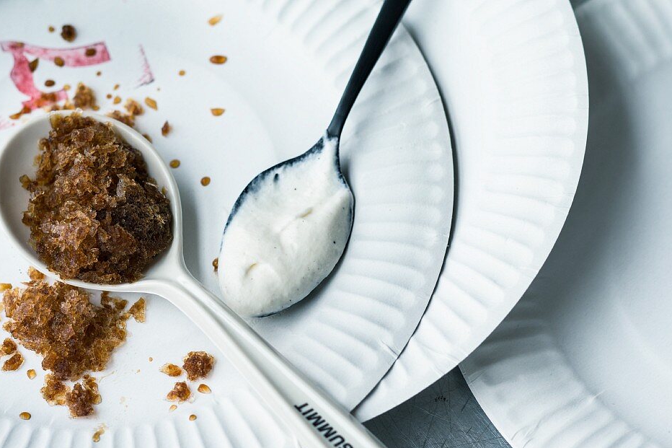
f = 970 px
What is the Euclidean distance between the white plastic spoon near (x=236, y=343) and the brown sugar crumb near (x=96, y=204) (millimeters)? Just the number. 50
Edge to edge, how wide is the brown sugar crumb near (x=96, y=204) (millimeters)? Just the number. 34
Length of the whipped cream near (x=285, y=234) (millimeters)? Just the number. 49
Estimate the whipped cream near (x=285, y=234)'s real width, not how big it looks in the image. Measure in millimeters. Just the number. 30
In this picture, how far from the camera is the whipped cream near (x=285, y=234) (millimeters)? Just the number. 246
